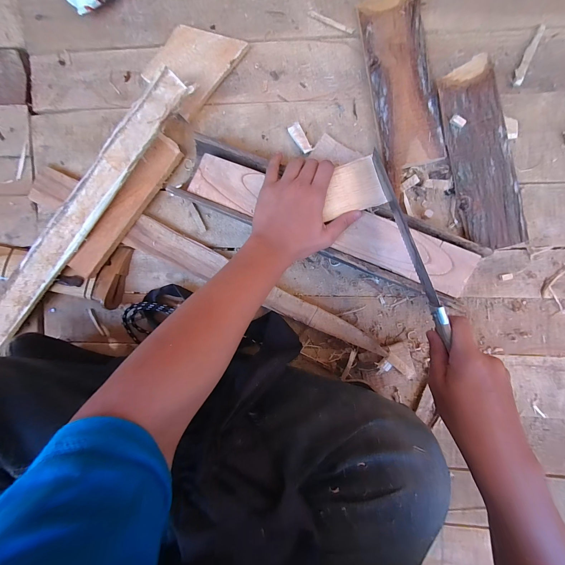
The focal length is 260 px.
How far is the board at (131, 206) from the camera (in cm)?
39.6
